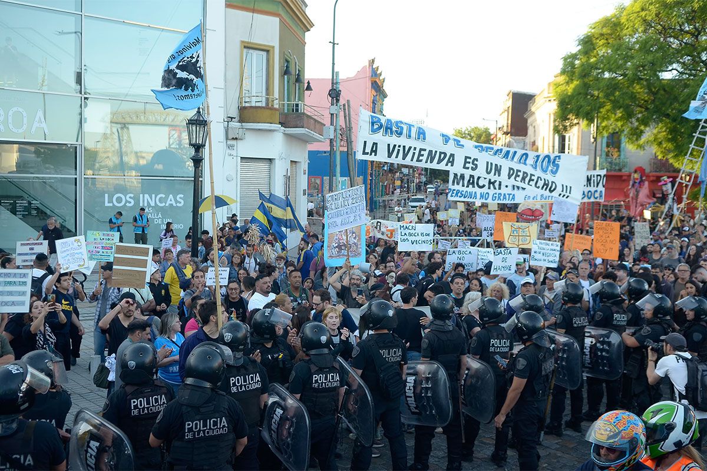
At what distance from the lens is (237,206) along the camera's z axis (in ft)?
82.0

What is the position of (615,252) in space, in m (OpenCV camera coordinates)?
(5.38, 0.36, 13.34)

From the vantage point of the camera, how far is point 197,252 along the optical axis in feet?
40.6

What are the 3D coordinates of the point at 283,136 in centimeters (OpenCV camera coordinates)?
(-282, -398, 2620)

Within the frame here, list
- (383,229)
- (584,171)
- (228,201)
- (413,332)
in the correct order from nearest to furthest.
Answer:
(413,332) → (584,171) → (228,201) → (383,229)

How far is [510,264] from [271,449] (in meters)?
7.02

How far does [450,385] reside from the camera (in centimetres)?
690

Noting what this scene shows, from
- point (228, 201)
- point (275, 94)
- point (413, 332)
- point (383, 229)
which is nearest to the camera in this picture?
point (413, 332)

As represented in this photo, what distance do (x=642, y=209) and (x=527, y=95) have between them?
4373cm

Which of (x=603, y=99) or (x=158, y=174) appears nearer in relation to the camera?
(x=158, y=174)

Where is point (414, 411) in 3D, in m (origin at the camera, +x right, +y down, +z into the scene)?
(0.63, 1.83, 6.74)

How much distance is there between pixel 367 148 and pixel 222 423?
7738mm

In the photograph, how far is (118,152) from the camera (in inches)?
800

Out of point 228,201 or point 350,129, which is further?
point 350,129

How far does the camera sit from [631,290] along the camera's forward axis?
878 cm

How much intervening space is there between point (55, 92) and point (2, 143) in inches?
82.0

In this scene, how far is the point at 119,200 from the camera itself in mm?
20328

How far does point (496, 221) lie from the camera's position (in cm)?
1436

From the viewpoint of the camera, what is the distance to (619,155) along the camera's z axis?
139 feet

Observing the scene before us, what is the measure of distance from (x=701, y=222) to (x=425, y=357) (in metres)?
23.4

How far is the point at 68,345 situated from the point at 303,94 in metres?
23.1

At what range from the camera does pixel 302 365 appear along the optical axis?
568 centimetres

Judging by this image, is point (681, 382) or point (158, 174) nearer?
point (681, 382)
